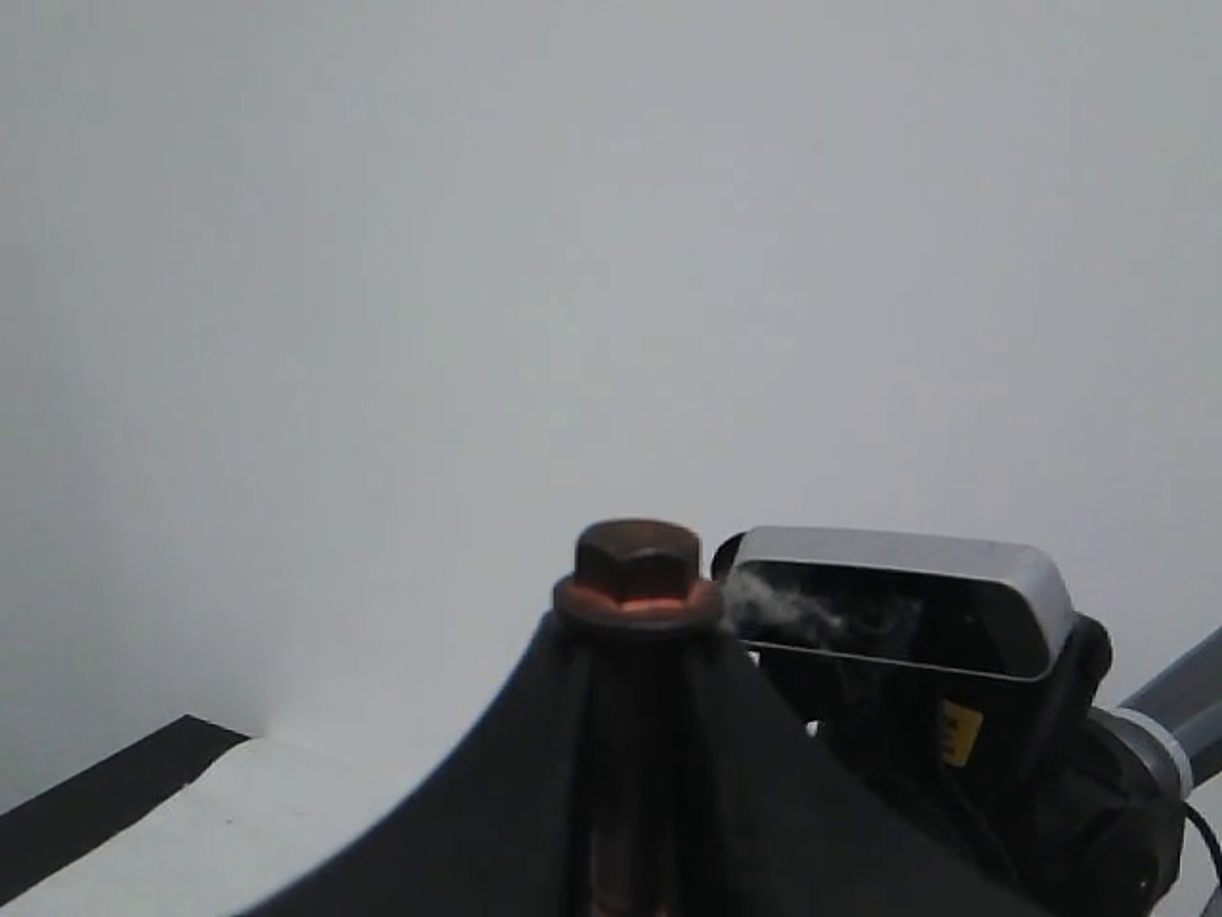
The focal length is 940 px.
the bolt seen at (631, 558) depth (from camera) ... 10 centimeters
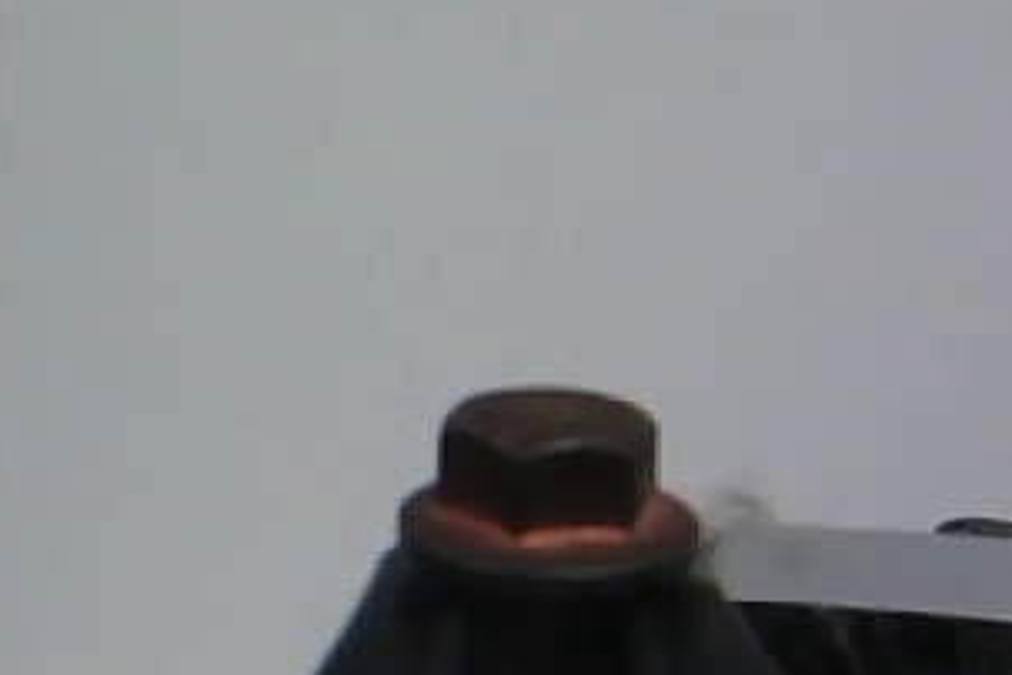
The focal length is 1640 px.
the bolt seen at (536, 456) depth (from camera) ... 10 centimeters
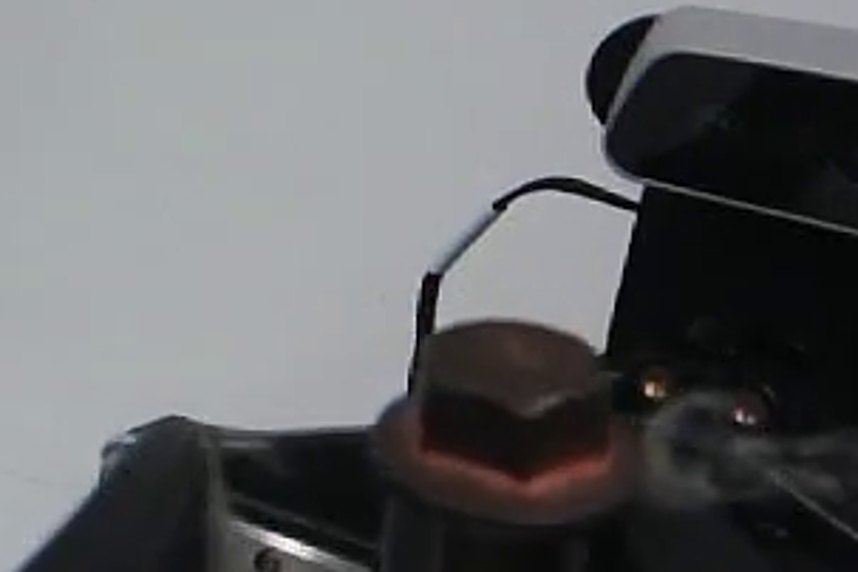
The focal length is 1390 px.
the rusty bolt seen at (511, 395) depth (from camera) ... 10 centimeters
